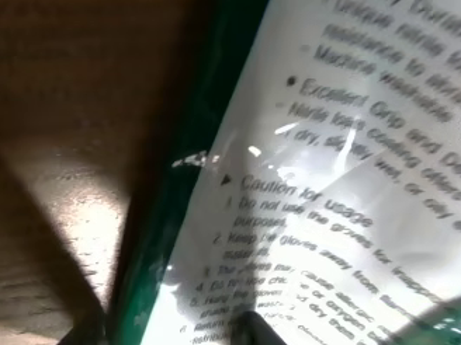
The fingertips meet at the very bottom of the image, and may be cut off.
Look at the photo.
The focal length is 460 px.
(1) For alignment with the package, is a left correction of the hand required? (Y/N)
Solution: N.
